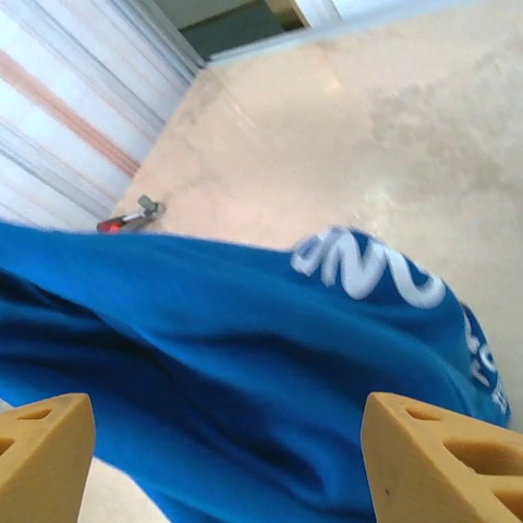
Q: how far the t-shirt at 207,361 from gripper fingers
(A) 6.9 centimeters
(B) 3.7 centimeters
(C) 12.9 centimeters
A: (B) 3.7 centimeters
